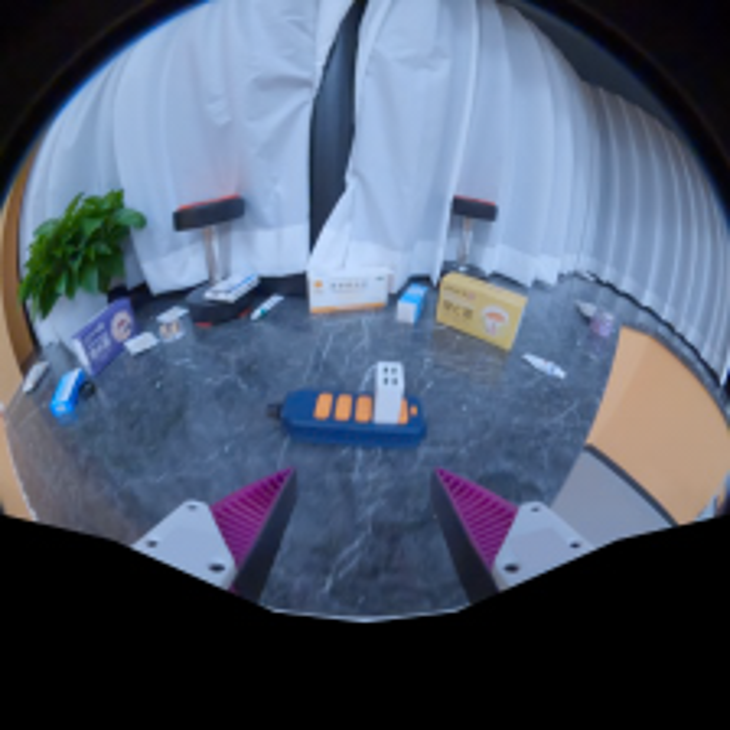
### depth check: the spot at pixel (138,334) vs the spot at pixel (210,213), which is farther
the spot at pixel (138,334)

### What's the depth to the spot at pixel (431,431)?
348 mm

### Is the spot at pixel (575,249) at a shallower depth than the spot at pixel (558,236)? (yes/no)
no

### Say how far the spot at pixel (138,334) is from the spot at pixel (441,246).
801 mm

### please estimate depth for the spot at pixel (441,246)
693 mm

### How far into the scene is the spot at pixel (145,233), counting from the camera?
478 mm

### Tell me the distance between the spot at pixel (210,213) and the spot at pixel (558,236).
1102 mm

